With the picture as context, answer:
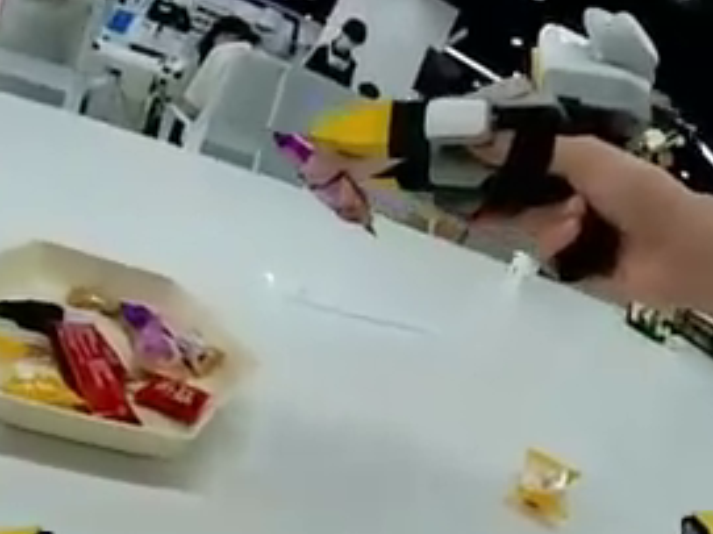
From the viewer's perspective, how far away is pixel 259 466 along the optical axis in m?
0.32

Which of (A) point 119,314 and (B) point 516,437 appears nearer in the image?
(A) point 119,314

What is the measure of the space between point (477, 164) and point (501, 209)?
0.04 metres

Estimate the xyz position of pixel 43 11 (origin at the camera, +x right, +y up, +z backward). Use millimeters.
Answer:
(-1161, 948, -1664)

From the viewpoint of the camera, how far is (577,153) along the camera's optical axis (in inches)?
10.16

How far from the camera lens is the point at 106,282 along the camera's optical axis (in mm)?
406

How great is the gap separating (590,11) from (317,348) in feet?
1.23

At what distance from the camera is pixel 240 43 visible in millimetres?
2053

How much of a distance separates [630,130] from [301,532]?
0.29 m

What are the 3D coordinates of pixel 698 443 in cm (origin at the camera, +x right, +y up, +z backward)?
(56.3, -28.9, -75.6)

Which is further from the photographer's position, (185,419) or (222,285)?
(222,285)

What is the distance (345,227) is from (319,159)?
764mm

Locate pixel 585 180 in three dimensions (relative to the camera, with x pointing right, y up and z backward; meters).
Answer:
(0.114, 0.043, -0.258)

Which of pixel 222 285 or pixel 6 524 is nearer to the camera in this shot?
pixel 6 524

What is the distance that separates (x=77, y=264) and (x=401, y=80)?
5.24m

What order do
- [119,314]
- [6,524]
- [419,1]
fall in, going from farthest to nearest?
[419,1] > [119,314] > [6,524]

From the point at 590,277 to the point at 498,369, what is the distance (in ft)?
1.42

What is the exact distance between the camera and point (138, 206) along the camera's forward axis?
660mm

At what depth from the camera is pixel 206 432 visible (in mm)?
333

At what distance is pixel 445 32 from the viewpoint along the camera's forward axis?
523.9cm

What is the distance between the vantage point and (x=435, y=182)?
11.39 inches

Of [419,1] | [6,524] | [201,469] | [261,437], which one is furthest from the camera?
[419,1]

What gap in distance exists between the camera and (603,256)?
0.878 ft
